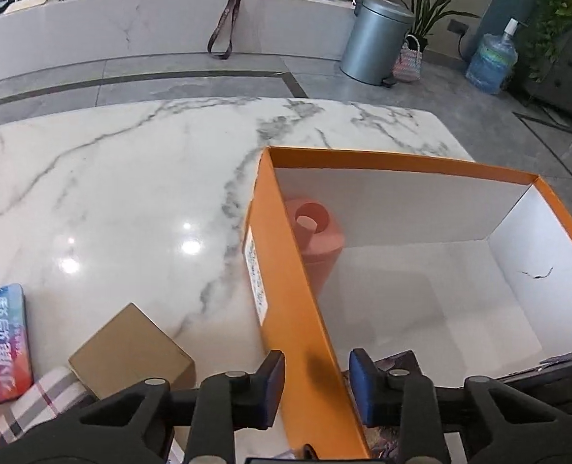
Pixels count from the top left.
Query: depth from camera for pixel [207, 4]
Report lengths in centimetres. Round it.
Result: 132 cm
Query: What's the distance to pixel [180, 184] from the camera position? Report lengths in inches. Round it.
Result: 14 in
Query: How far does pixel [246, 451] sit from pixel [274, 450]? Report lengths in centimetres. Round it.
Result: 2 cm
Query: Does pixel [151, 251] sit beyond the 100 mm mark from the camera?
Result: yep
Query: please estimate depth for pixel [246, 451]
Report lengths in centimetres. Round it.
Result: 21 cm
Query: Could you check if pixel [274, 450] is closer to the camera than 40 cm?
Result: yep
